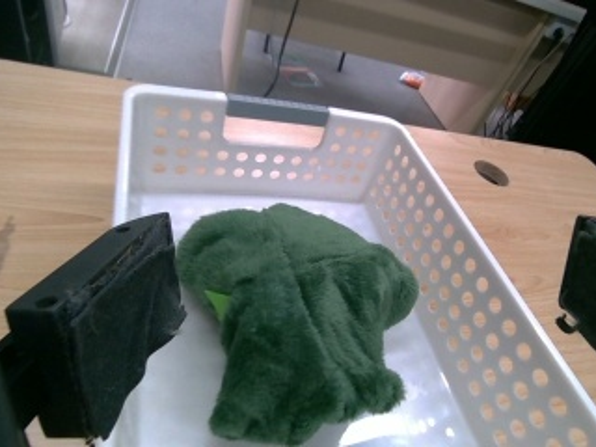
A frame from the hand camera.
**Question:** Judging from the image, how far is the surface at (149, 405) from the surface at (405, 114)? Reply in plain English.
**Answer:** About 210 cm, straight-line.

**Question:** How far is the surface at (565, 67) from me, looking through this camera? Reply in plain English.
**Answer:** It's roughly 132 cm from the lens.

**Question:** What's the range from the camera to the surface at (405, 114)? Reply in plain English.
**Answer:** I'd estimate 210 cm.

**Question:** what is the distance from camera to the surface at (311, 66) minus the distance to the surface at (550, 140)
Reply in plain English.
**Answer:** About 76 cm further away.

